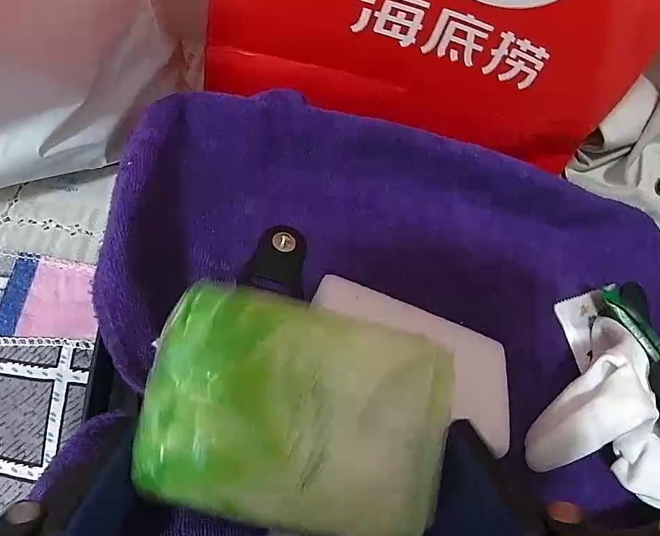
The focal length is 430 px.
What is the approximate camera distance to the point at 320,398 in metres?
0.097

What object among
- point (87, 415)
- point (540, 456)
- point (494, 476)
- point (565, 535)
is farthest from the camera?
point (540, 456)

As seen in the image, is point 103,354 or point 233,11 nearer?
point 103,354

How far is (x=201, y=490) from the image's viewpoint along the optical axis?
8.4 cm

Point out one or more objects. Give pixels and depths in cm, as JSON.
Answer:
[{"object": "fuzzy purple towel", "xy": [406, 215], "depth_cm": 22.0}]

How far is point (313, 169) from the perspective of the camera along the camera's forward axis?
8.06 inches

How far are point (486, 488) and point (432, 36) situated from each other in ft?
0.598

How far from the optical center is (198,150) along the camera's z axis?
18.1 centimetres

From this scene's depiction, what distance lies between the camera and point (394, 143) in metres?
0.207

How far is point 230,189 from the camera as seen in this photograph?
0.625 ft

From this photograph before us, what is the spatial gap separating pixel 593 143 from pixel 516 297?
144 mm

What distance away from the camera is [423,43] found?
0.590 feet

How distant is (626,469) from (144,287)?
22.9 centimetres

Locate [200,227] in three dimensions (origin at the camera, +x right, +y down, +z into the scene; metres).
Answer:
(-0.055, -0.018, 0.178)

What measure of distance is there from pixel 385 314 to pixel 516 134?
14.8 cm

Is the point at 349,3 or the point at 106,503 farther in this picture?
the point at 349,3

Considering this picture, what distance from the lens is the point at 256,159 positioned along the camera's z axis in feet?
0.638

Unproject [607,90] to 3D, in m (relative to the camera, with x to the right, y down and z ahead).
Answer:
(0.156, -0.102, 0.189)
